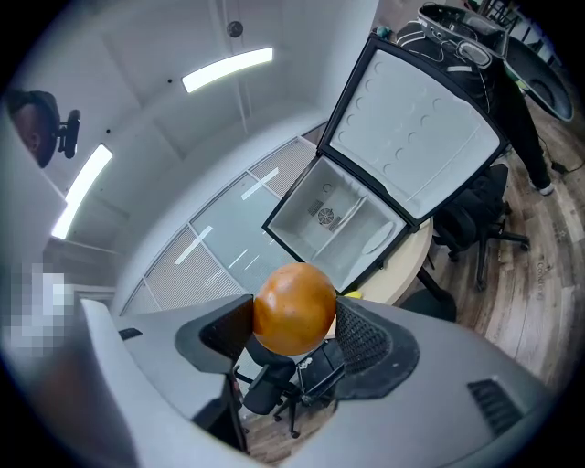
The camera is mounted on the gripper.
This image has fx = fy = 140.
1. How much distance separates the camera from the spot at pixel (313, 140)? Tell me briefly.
Close to 2.39 meters.
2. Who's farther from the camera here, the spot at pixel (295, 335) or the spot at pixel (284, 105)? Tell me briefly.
I'd go with the spot at pixel (284, 105).
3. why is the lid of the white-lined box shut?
it isn't shut, the lid is wide open.
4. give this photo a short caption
gripper holding a fruit by an open box
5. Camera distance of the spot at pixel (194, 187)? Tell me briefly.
1.79 meters, roughly.
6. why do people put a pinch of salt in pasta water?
it seasons the pasta as it cooks.
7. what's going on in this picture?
a gripper is holding a round orange fruit near an open, white-lined box on a table, in an office-like room with black chairs and a wood-look floor.
